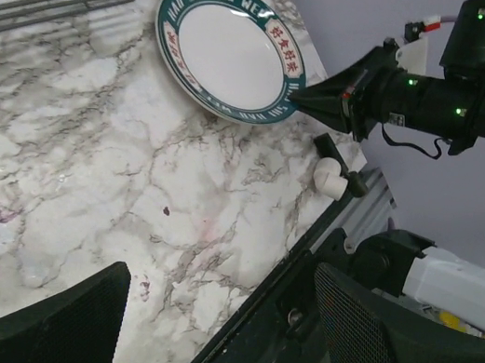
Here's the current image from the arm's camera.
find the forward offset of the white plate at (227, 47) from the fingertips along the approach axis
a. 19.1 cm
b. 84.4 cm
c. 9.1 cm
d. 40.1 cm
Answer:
d
